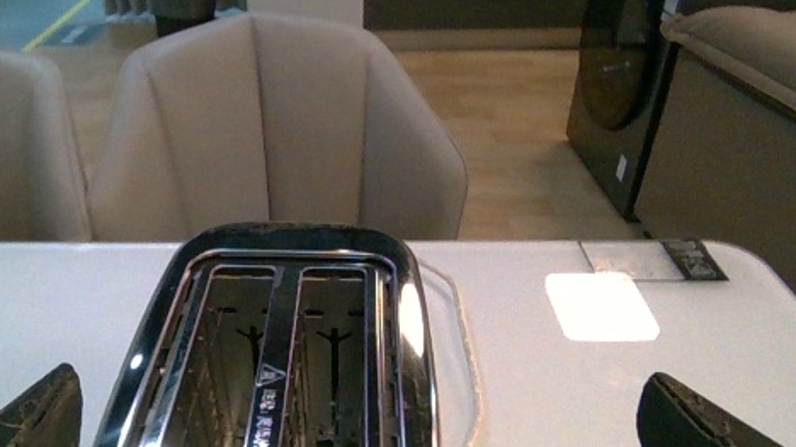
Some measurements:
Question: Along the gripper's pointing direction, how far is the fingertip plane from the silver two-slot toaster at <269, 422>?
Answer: roughly 14.6 centimetres

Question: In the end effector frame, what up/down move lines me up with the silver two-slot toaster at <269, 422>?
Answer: 15.2 centimetres down

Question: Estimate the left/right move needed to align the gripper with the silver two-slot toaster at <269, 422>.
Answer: 2.3 centimetres left

